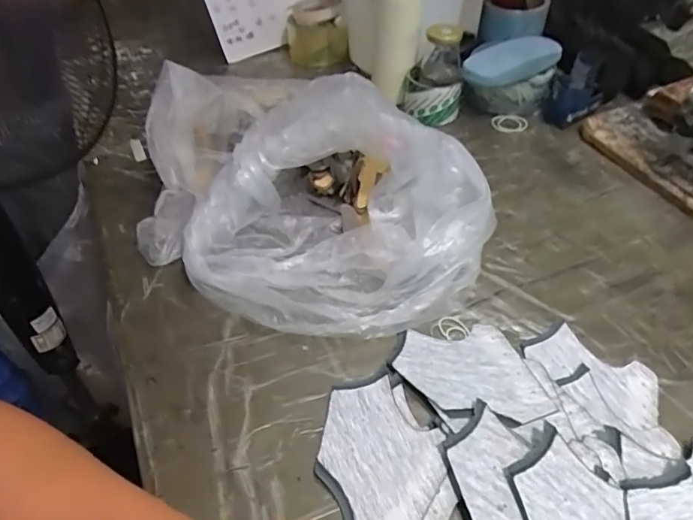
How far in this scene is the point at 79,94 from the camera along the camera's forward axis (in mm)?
873

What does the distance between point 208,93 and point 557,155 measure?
461 mm

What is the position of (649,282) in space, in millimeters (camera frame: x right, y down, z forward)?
(310, 23, 550)

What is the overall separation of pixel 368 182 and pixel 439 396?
26.6cm

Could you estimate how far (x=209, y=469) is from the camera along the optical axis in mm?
411

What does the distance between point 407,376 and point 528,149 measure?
41.3 centimetres

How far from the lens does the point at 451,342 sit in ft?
1.636

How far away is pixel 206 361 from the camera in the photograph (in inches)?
18.88

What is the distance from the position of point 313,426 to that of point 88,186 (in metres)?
0.472

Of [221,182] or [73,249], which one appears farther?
[73,249]

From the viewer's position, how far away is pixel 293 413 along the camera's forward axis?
44.6 centimetres

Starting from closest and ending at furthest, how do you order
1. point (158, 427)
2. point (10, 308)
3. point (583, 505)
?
point (583, 505) < point (158, 427) < point (10, 308)

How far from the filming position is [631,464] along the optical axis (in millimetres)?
399

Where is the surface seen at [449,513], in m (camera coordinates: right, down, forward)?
(0.075, 0.187, 0.390)

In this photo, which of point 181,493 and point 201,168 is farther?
point 201,168

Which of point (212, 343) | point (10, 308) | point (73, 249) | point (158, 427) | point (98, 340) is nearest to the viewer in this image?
point (158, 427)

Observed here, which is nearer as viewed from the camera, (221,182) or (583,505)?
(583,505)

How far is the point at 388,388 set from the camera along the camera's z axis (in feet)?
1.495

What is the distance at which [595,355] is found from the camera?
1.593ft

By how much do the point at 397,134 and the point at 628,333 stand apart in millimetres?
290

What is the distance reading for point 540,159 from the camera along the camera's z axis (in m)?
0.710

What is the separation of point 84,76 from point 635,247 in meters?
0.854

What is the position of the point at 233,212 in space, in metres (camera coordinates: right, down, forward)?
(-0.120, -0.050, 0.550)
